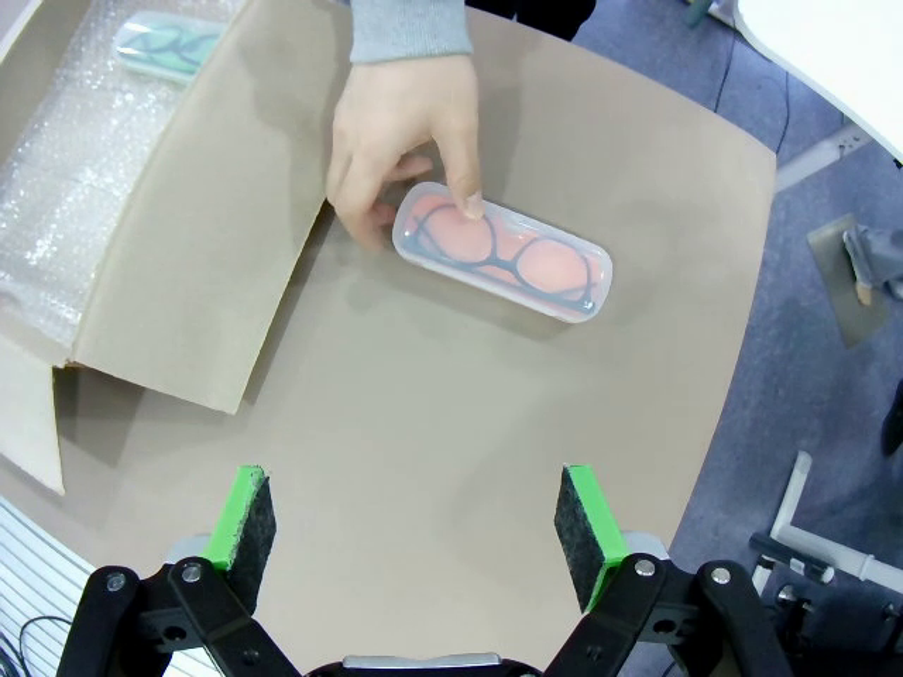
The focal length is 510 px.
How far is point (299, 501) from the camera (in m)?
0.37
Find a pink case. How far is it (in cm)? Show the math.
Position in the image: (504, 264)
Opposite edges: (398, 211), (609, 293)
Apparent size = √((609 - 398)² + (293 - 211)²) = 226 px
Physical size ≈ 16.5 cm
Depth = focal length × physical size / apparent size = 510 × 16.5 / 226 = 37.2 cm
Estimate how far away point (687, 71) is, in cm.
134.2
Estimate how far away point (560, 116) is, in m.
0.39
